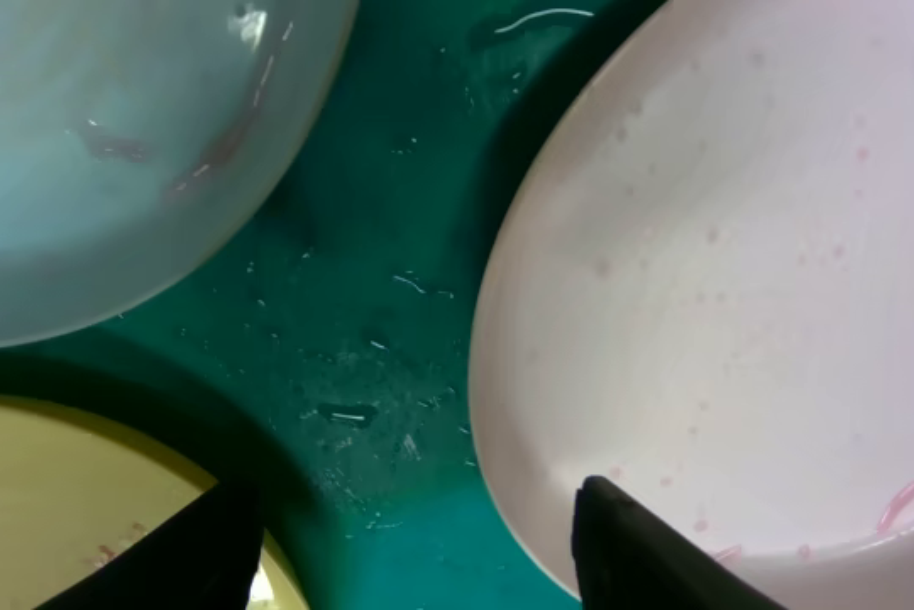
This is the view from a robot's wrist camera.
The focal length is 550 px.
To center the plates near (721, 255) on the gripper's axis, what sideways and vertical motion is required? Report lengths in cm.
Right: 7.4cm; up: 2.6cm

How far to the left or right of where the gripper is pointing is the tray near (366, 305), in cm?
Left: 1.2cm

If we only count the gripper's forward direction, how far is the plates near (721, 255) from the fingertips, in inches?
About 2.1in

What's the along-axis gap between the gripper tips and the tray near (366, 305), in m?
About 0.052m

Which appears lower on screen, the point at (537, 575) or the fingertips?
The point at (537, 575)

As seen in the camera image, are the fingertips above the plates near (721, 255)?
No

